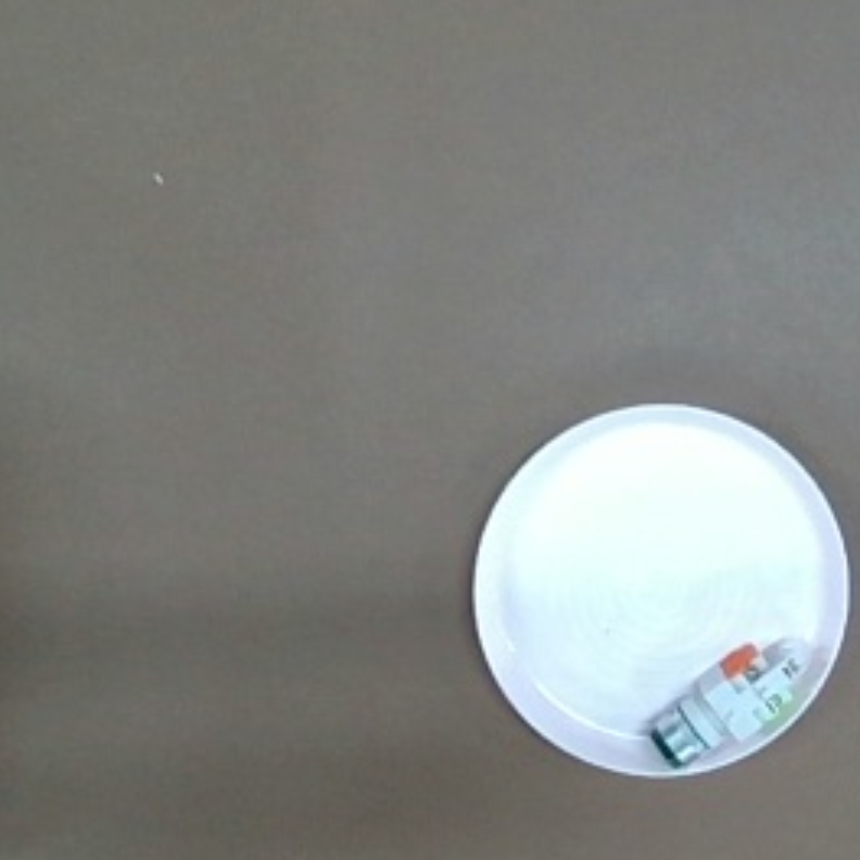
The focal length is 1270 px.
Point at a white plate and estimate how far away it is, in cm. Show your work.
Location: (656, 539)
Edge pixels: (477, 591), (848, 591)
Size in the image = 848 − 477 = 371 px
Actual size ≈ 18.4 cm
Depth = focal length × actual size ÷ size in the image = 1270 × 18.4 ÷ 371 = 63.0 cm
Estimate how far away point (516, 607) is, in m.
0.633
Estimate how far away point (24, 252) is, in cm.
61.5
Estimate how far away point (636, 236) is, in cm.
61.7
